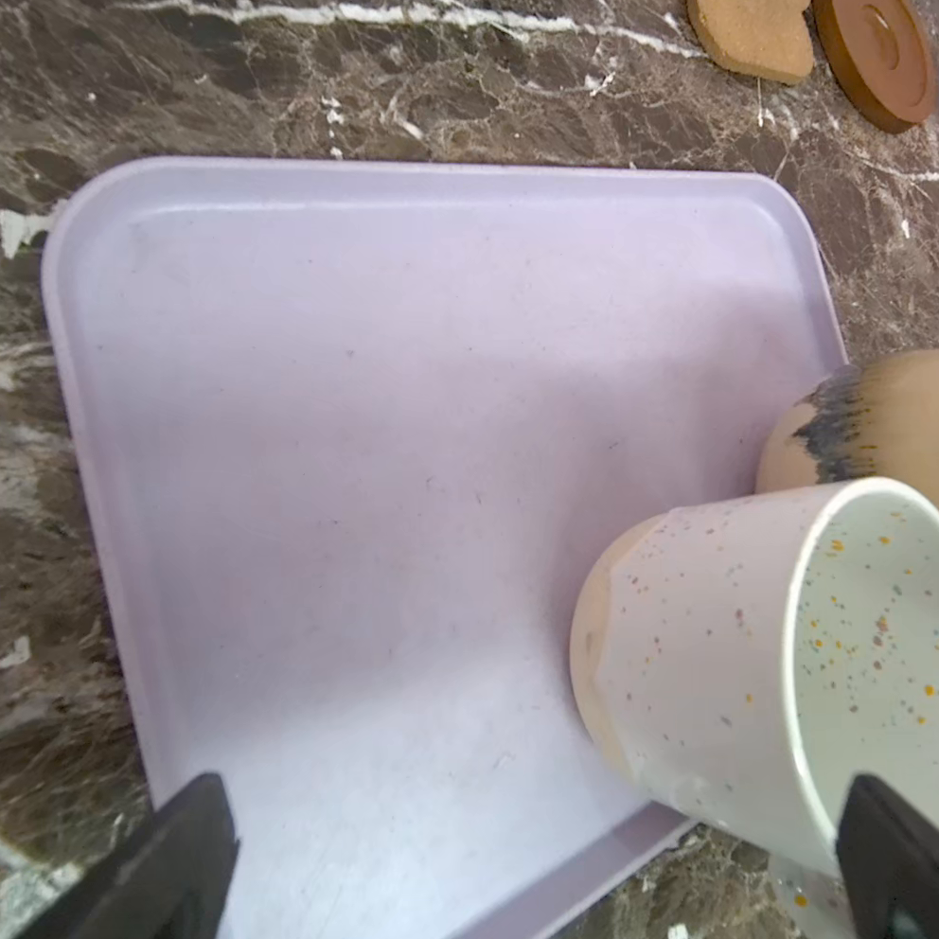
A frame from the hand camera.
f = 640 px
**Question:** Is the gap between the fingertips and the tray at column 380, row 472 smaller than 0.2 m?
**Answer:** yes

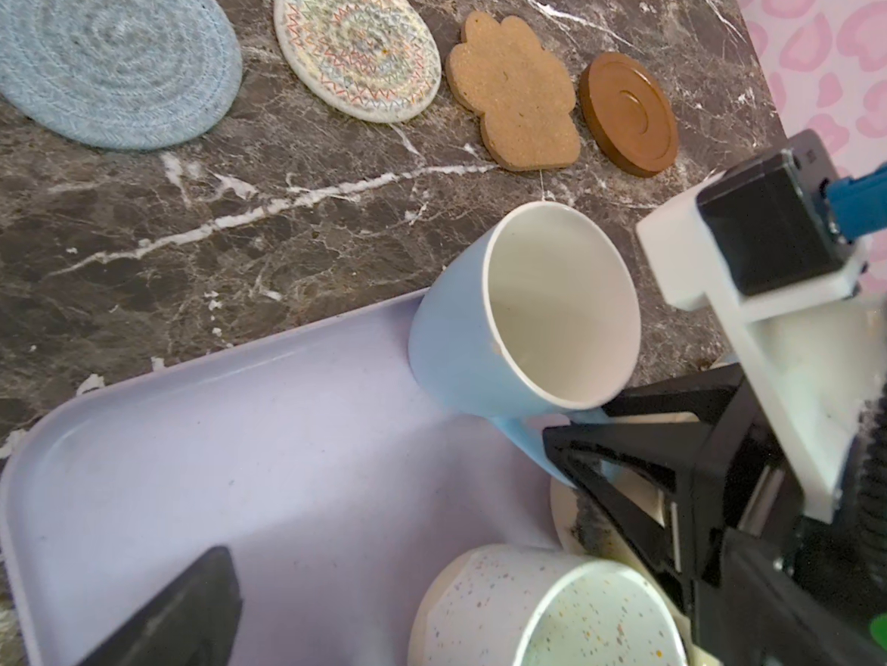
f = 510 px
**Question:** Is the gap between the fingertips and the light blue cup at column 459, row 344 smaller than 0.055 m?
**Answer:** no

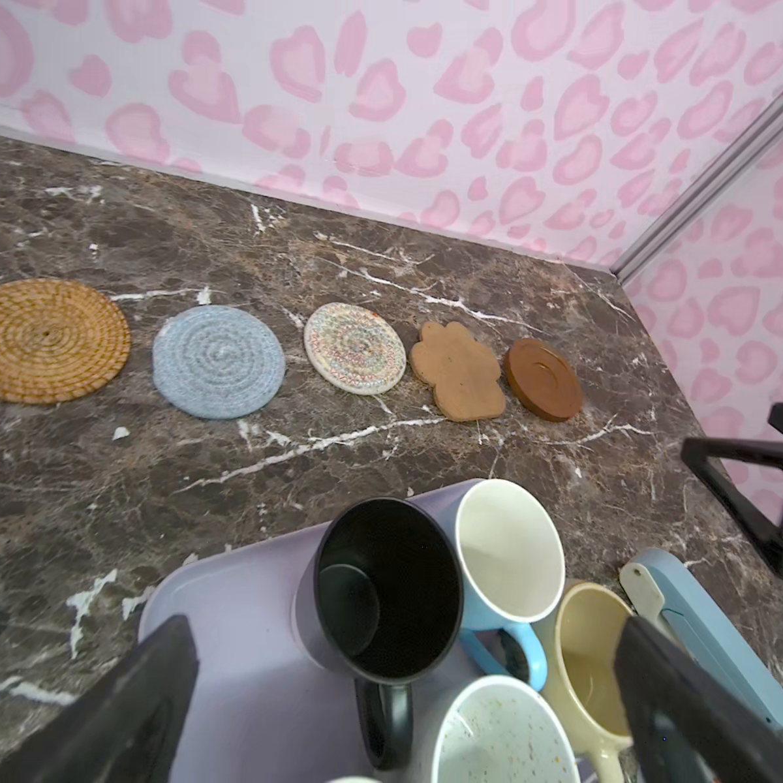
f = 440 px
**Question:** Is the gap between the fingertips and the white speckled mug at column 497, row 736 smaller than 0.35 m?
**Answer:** yes

